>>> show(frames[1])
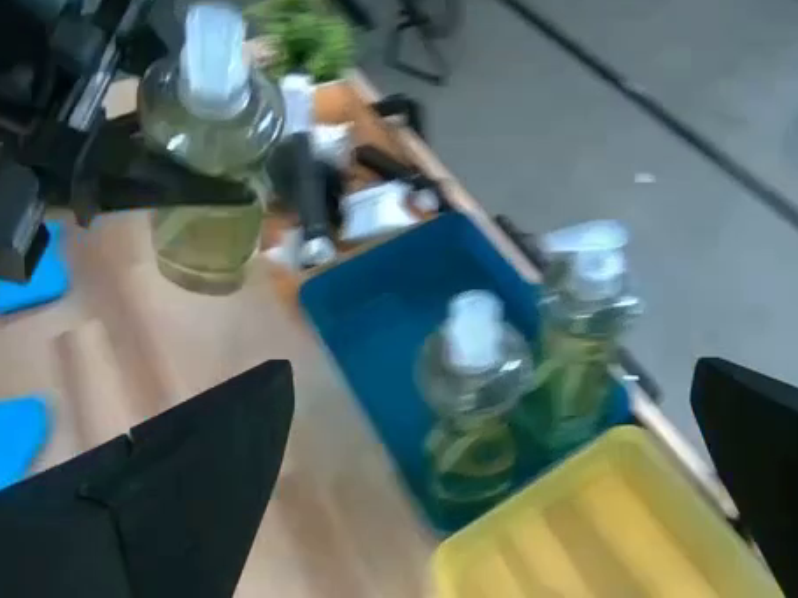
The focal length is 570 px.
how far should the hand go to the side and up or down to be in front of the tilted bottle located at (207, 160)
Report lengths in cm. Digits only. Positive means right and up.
[-12.2, +1.7]
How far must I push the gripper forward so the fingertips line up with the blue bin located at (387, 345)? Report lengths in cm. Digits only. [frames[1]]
39.7
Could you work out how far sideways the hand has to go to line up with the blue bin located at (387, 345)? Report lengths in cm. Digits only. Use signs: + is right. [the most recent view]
-7.3
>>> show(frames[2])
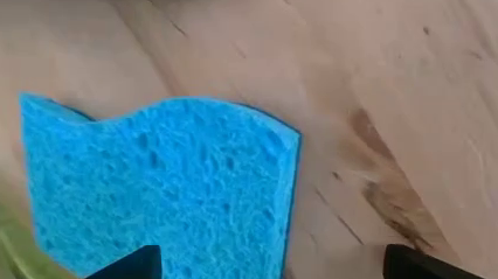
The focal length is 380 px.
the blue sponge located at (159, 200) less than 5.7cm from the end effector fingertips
Yes.
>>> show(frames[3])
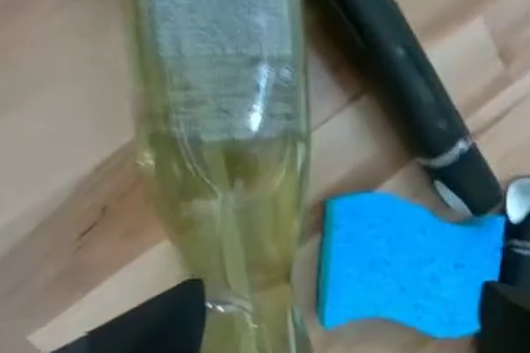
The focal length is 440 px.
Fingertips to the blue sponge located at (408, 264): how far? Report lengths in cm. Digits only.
12.6
